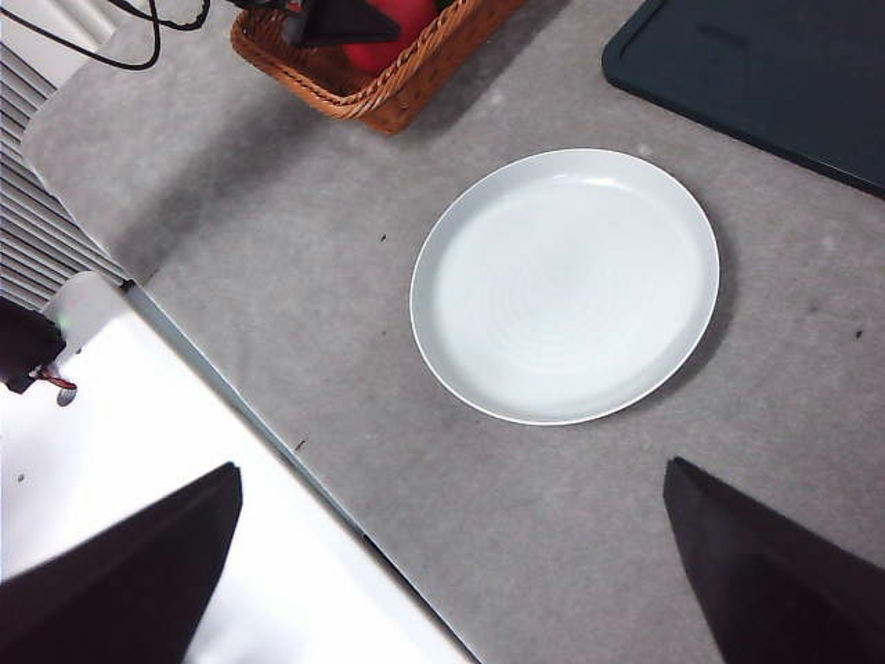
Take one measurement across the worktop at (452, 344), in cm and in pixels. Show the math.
Actual span ≈ 33.1 cm
Opposite edges: (314, 472), (692, 123)
Span in pixels = sqrt((692 - 314)^2 + (472 - 123)^2) = 514 px
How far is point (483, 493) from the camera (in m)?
0.36
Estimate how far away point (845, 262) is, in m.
0.34
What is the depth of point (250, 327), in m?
0.47
